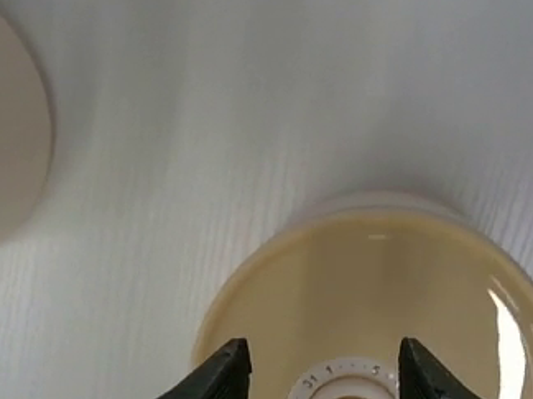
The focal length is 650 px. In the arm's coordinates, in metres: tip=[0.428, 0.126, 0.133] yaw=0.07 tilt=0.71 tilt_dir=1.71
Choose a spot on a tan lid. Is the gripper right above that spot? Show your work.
Tan lid: at (366, 275)
Going straight down, the gripper lands at: (328, 305)
Offset right in the image ≈ 0.011 m
Offset up in the image ≈ 0.009 m
Image right, in the arm's axes = (cos(yaw), sin(yaw)) = (cos(0.07), sin(0.07)) = (0.998, 0.070)
Image up, in the arm's axes = (-sin(yaw), cos(yaw)) = (-0.070, 0.998)
Move = offset right × image right + offset up × image up = 0.011 × (0.998, 0.070) + 0.009 × (-0.070, 0.998) = (0.010, 0.010) m
Goal = tip + move = (0.428, 0.126) + (0.010, 0.010) = (0.438, 0.136) m
Distance to move = √(0.010² + 0.010²) = 0.014 m
Lined up (within 0.02 m)? 0.014 < 0.02, so yes
